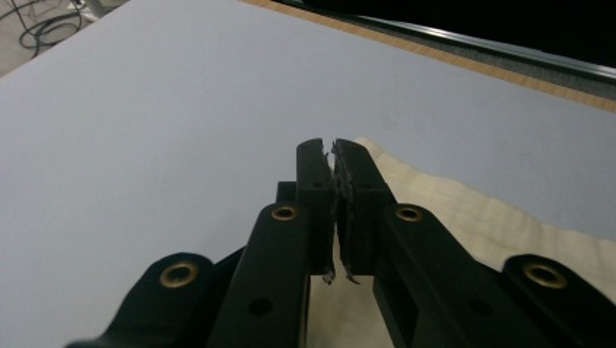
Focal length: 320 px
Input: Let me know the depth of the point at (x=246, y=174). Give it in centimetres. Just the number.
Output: 16.9
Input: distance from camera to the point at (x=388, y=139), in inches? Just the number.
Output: 7.0
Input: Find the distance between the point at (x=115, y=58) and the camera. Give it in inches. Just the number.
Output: 9.2
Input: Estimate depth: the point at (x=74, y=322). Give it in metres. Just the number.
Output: 0.132
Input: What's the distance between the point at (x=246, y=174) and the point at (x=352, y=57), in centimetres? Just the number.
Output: 11.7
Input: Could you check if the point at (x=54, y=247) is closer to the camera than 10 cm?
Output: nope
